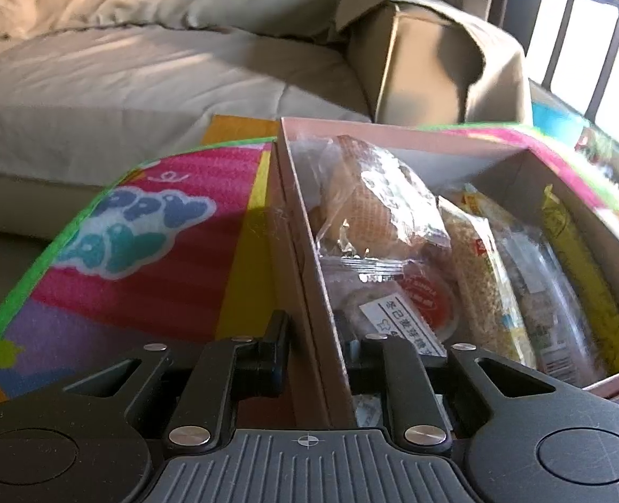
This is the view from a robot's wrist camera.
Input: Distance to point (340, 61) exceeds distance to point (111, 191) by how much?
(A) 63.8 centimetres
(B) 39.0 centimetres
Output: A
Input: Find the depth of point (377, 378).
(A) 19.7 centimetres
(B) 4.6 centimetres
(C) 9.5 centimetres
Output: C
Input: Please determine how far apart point (111, 191) and point (377, 378) are.
(A) 43.6 centimetres
(B) 24.7 centimetres
(C) 77.0 centimetres
(D) 135.9 centimetres
Output: B
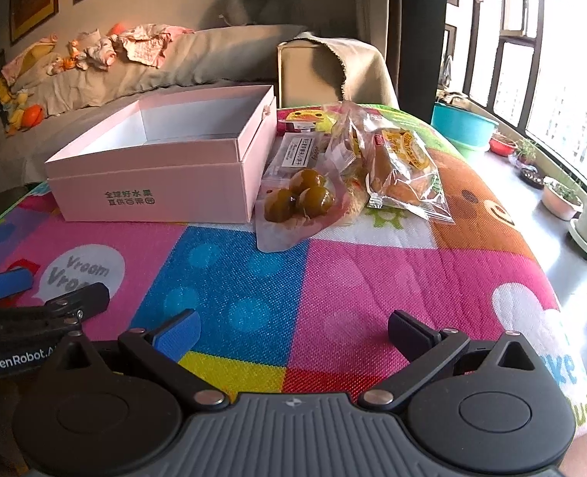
Input: Find the depth of point (106, 211).
(A) 14.8 centimetres
(B) 21.1 centimetres
Output: B
Input: Please determine how far apart point (80, 302) and point (518, 317) are.
(A) 7.0 centimetres
(B) 27.2 centimetres
(C) 13.8 centimetres
(D) 53.5 centimetres
Output: B
